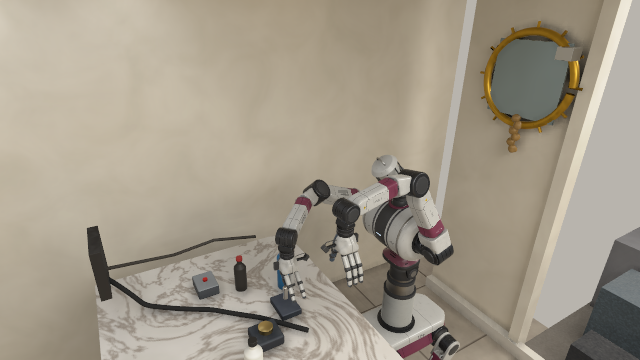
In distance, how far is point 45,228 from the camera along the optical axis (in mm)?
1956

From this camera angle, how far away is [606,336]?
2.53 m

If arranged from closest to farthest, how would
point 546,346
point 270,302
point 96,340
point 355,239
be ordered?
point 355,239
point 270,302
point 96,340
point 546,346

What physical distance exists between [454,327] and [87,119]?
2632 mm

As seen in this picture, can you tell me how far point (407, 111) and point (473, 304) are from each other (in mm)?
1504

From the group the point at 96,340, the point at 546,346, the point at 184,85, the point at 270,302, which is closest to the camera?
the point at 270,302

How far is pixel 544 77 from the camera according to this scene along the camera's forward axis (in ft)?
6.67

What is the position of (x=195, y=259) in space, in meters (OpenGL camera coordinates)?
(-0.625, -0.399, -1.942)

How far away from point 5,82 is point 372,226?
1.72 meters

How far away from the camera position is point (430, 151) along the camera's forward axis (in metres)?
3.21

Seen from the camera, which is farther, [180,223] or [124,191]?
[180,223]

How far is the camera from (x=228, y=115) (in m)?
2.23

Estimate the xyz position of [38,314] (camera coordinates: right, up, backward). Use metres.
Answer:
(-1.520, -0.726, -2.091)

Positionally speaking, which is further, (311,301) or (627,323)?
(627,323)

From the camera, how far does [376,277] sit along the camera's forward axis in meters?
3.25

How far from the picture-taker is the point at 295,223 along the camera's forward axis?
1523mm

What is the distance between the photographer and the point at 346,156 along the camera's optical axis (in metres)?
2.78

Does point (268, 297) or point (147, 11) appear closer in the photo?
point (268, 297)

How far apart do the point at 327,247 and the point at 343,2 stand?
65.95 inches

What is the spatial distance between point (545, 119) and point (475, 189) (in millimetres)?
693

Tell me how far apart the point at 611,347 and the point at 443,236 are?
63.02 inches

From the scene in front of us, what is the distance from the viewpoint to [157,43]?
6.271ft

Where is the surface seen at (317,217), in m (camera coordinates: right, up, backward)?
(-0.018, -0.276, -2.848)
